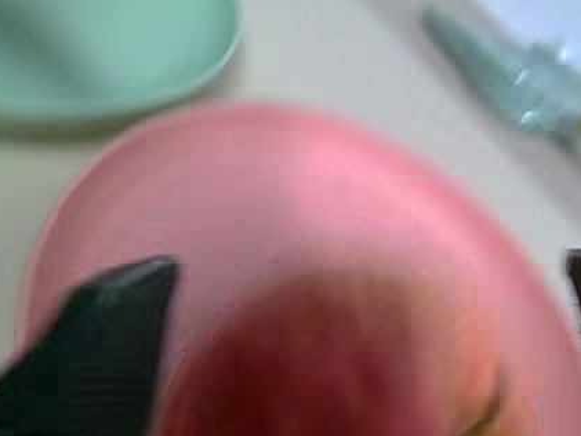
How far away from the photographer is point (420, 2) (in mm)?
477

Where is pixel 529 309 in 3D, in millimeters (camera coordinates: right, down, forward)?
(101, 39, 224)

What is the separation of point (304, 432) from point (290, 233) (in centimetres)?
7.8

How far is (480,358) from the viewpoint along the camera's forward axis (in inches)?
8.22

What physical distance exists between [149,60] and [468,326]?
0.175m

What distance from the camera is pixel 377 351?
0.191m

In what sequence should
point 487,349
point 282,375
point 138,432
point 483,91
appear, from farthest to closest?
point 483,91 > point 487,349 > point 282,375 > point 138,432

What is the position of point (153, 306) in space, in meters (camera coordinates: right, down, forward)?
(-0.022, 0.014, 0.087)

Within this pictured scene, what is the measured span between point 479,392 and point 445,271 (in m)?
0.058

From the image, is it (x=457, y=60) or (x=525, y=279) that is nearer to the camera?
(x=525, y=279)

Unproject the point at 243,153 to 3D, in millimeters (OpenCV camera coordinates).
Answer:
(-18, -25, 217)

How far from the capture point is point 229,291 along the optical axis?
0.179 meters

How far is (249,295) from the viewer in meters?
0.182

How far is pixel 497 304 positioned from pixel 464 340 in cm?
2.8

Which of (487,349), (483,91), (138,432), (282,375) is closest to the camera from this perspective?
(138,432)

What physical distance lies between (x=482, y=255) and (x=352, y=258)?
6.6cm

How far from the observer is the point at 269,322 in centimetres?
17.8

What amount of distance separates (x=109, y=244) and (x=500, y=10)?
466mm

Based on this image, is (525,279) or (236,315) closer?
(236,315)

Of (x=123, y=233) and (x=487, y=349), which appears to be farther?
(x=487, y=349)

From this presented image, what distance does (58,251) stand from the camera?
15.3 cm

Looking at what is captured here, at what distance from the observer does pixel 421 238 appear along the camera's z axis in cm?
24.4

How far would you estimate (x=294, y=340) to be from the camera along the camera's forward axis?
178 mm
